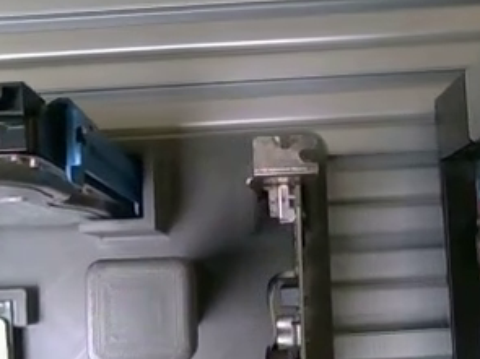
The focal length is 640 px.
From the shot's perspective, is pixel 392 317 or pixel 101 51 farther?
pixel 101 51

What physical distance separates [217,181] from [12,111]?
0.157 metres

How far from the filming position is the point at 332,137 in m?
0.321

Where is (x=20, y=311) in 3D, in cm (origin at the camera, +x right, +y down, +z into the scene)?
(-10.4, 6.2, 29.7)

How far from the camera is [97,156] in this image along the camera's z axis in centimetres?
21.1

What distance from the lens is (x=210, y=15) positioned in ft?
1.089

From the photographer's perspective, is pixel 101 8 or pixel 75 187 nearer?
pixel 75 187

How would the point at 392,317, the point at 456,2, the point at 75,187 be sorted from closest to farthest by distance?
1. the point at 75,187
2. the point at 392,317
3. the point at 456,2

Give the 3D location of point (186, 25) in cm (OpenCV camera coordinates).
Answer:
(-2.7, -7.7, 33.0)

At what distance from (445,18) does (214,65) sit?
11.8 centimetres

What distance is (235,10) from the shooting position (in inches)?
13.06

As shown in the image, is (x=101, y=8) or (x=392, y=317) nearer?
(x=392, y=317)

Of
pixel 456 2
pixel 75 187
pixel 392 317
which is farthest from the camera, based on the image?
pixel 456 2

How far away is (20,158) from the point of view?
16.7 centimetres

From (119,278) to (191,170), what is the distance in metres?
0.151

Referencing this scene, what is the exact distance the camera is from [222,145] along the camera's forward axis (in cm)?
31.8

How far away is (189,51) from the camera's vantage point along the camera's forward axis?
12.93 inches

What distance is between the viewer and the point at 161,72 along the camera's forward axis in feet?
1.073

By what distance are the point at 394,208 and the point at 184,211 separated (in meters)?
0.103

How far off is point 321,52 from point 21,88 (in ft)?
0.626

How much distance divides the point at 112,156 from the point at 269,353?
9.3 centimetres

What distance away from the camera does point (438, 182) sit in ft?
1.032

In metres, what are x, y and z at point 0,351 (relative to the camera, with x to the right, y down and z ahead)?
(-0.110, 0.080, 0.289)
